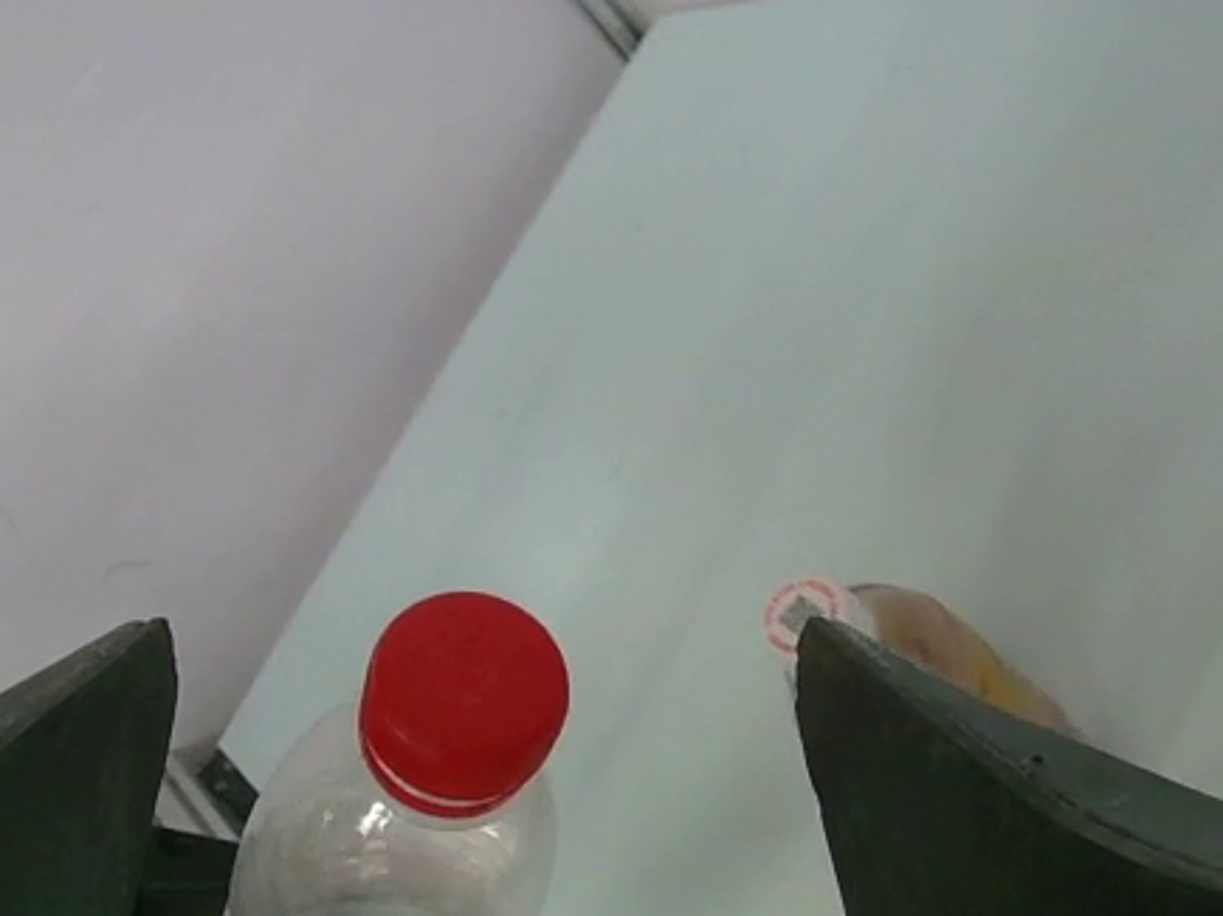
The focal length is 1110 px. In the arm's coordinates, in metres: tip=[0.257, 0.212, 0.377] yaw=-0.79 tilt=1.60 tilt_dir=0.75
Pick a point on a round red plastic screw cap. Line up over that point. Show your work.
Round red plastic screw cap: at (469, 697)
Going straight down, the gripper lands at: (565, 698)
Offset right in the picture ≈ -0.011 m
Offset up in the picture ≈ 0.001 m
Picture right, in the arm's axes = (cos(yaw), sin(yaw)) = (cos(-0.79), sin(-0.79)) = (0.704, -0.710)
Picture up, in the arm's axes = (-sin(yaw), cos(yaw)) = (0.710, 0.704)
Move = offset right · picture right + offset up · picture up = -0.011 · (0.704, -0.710) + 0.001 · (0.710, 0.704) = (-0.007, 0.009) m
New position = tip + move = (0.257, 0.212) + (-0.007, 0.009) = (0.250, 0.221) m
Length of the move = √((-0.007)² + 0.009²) = 0.011 m
Lined up before the move (within 0.02 m)? 0.011 < 0.02, so yes
